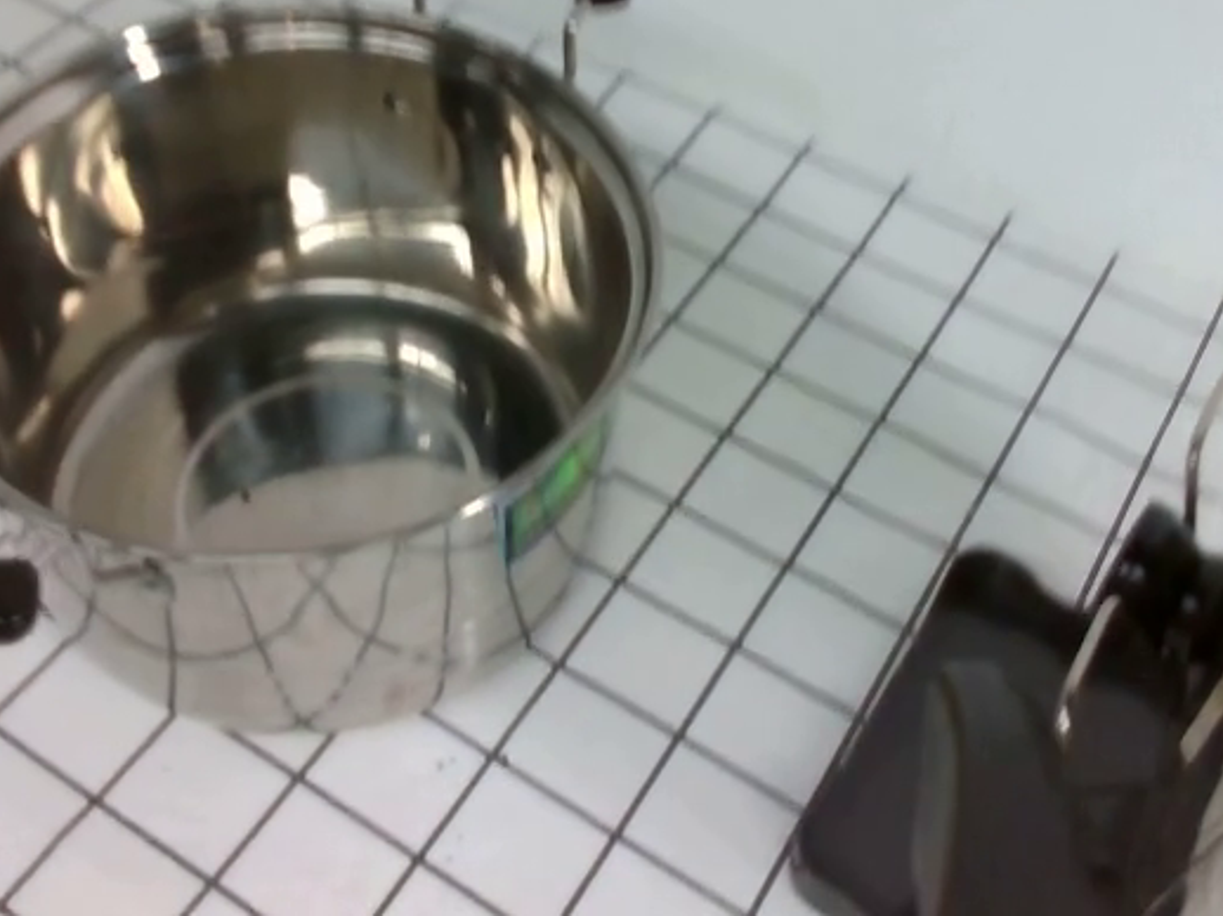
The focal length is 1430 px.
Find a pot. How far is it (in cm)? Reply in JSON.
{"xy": [270, 303], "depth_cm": 55.6}
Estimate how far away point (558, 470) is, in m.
0.410
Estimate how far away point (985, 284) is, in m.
0.630
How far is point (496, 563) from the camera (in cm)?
42.4
